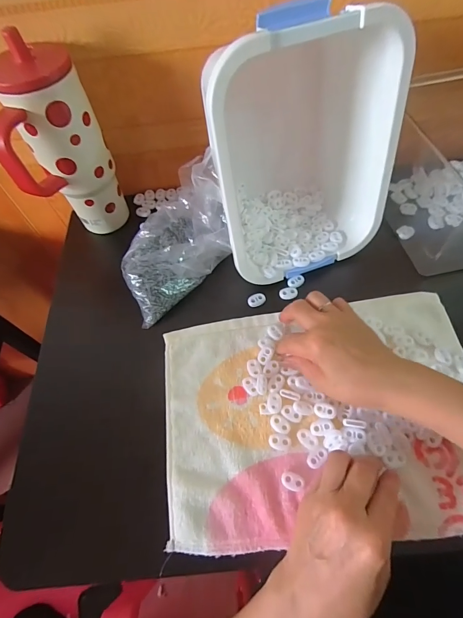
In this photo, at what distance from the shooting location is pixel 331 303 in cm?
35.3

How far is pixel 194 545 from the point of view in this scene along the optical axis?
0.301 metres

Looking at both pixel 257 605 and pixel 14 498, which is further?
pixel 14 498

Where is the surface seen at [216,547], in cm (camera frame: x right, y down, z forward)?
(-1.3, 21.4, 30.2)

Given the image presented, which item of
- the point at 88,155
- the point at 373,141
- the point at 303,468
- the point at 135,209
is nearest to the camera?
the point at 303,468

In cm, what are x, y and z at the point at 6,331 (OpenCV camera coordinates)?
(-50.5, 4.9, 75.2)

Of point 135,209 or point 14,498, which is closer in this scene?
point 14,498

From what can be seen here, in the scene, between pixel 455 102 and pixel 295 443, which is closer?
pixel 295 443

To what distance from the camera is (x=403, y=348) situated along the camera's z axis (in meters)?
0.376

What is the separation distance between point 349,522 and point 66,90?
47.7cm

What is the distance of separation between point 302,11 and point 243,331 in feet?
1.012

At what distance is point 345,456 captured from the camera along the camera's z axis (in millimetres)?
295

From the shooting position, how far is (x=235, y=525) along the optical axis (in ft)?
1.015

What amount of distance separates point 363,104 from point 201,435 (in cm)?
39.1

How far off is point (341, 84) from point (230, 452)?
1.364 feet

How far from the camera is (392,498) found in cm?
27.3

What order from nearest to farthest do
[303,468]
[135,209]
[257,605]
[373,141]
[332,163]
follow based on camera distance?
[257,605] → [303,468] → [373,141] → [332,163] → [135,209]

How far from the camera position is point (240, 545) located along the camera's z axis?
0.992ft

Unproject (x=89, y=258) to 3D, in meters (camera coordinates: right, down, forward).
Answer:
(-0.212, -0.075, 0.504)

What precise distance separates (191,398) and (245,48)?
1.059 feet

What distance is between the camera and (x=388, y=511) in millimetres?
262

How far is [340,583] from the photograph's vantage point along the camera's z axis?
244mm

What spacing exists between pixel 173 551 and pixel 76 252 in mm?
401
